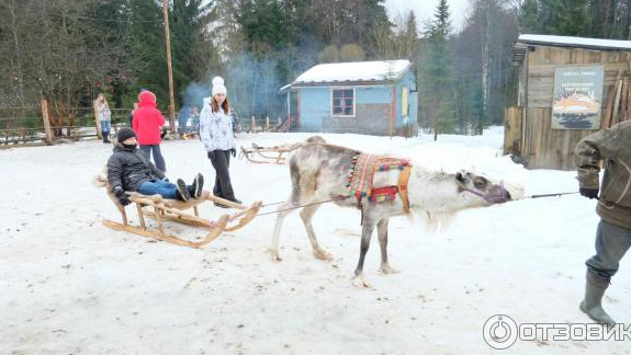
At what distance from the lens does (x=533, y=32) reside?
1195 inches

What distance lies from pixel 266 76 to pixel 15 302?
96.4 ft

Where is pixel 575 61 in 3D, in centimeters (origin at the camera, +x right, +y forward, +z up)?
(590, 925, 262)

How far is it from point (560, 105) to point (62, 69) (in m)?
18.3

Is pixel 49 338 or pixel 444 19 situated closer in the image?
pixel 49 338

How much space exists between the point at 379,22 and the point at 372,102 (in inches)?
738

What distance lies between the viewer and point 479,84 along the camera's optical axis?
110 ft

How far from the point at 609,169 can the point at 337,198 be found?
2.30 m

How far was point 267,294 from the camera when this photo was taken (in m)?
3.63

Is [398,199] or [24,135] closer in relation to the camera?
[398,199]

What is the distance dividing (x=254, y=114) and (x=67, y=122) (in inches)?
579

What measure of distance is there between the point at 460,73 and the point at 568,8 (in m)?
8.87

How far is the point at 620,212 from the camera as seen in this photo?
116 inches

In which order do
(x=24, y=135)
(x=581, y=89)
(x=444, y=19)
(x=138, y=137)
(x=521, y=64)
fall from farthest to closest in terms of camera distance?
(x=444, y=19) > (x=24, y=135) > (x=521, y=64) > (x=581, y=89) > (x=138, y=137)

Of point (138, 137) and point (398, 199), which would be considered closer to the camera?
point (398, 199)

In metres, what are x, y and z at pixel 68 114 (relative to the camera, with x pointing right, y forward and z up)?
(-10.57, 17.62, 2.70)

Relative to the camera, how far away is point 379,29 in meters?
34.2

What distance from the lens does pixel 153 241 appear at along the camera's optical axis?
4.78 meters

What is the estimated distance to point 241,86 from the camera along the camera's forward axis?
100.0ft

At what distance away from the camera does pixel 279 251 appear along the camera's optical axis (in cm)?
473

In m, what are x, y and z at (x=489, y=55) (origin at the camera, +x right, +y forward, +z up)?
(15.24, 35.69, 10.69)

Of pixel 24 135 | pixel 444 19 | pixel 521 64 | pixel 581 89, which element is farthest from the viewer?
pixel 444 19

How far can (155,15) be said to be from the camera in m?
31.1
